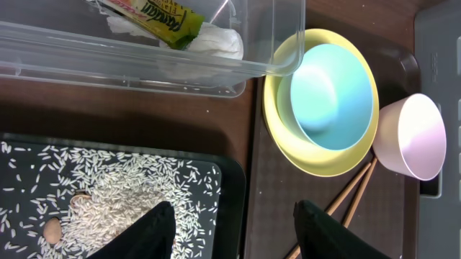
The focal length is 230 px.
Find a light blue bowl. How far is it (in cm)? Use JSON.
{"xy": [330, 92], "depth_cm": 31.4}
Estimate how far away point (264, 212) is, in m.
0.273
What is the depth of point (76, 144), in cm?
20.1
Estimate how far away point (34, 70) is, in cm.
19.1
